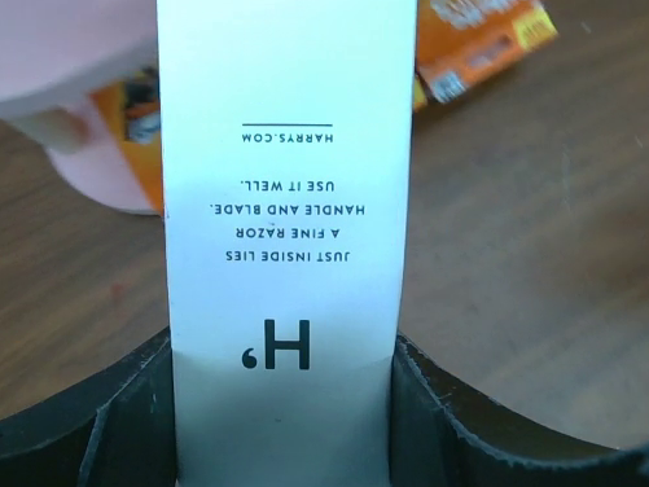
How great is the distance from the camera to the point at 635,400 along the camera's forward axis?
340 millimetres

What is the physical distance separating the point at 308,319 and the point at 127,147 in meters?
0.280

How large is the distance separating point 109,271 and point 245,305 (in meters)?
0.309

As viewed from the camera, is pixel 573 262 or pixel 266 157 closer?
pixel 266 157

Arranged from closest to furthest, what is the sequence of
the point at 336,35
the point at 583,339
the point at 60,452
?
1. the point at 60,452
2. the point at 336,35
3. the point at 583,339

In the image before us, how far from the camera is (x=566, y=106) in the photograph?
382 mm

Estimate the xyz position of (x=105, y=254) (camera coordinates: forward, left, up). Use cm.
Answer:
(38.9, 17.1, -0.9)

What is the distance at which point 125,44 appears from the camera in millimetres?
200

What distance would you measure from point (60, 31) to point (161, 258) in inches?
8.14

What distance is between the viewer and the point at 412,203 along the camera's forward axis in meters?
0.378

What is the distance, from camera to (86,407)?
0.273 ft

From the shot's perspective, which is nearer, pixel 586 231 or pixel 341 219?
pixel 341 219

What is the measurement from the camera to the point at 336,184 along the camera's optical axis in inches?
4.43

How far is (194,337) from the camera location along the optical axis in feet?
0.384

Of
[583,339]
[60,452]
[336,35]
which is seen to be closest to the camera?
[60,452]

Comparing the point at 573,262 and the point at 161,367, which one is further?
the point at 573,262

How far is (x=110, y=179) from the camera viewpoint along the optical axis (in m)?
0.368

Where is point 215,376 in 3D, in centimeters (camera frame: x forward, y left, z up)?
(11.8, 2.6, -3.1)

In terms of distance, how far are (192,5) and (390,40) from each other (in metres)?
0.043

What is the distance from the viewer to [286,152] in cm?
11.1

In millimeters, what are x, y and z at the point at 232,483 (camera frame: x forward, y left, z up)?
(123, 23, -59)

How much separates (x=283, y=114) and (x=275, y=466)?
84mm
